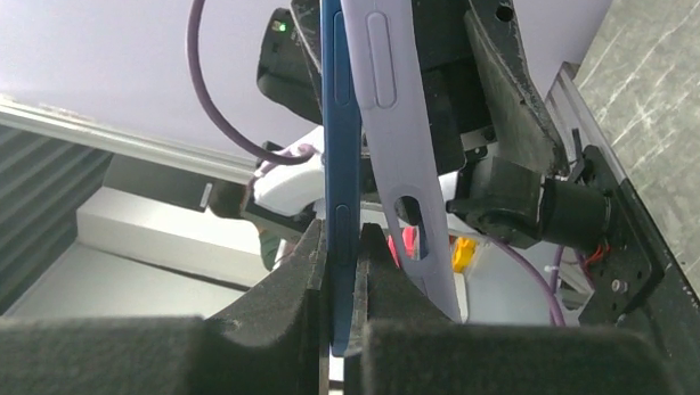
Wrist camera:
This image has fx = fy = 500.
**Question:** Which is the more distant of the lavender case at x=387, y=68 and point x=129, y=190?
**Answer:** It's point x=129, y=190.

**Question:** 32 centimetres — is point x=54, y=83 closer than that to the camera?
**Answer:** No.

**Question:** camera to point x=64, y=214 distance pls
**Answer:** Depth: 328.5 centimetres.

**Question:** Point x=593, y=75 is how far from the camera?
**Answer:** It's 58.3 centimetres away.

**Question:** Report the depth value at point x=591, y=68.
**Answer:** Around 59.2 centimetres.

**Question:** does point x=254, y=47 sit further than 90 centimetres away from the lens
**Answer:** No.

